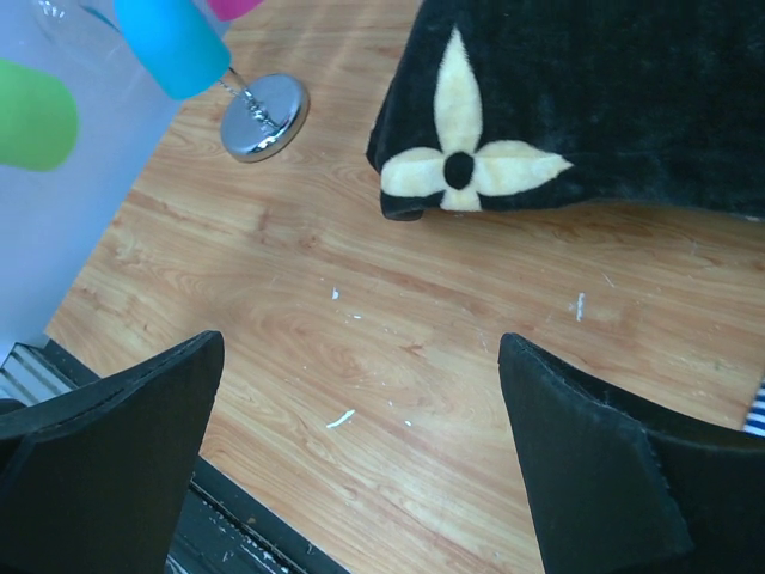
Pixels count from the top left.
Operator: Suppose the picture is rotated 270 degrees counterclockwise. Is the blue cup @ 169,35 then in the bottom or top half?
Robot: top
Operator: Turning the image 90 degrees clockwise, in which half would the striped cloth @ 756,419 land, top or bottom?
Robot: bottom
